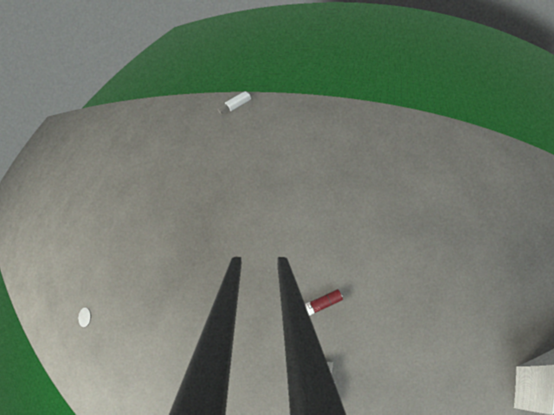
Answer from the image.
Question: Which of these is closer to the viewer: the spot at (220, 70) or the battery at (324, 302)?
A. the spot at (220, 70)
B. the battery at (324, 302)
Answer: B

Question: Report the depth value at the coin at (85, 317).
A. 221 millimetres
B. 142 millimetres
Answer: A

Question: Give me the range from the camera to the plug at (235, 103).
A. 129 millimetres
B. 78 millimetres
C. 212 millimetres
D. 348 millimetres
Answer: D

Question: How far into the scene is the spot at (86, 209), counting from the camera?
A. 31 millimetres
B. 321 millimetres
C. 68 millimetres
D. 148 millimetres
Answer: B

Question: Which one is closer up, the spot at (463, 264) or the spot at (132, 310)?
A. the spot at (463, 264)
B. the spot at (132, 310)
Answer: A

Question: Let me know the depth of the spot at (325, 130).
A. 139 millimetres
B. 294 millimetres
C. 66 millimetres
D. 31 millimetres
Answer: B

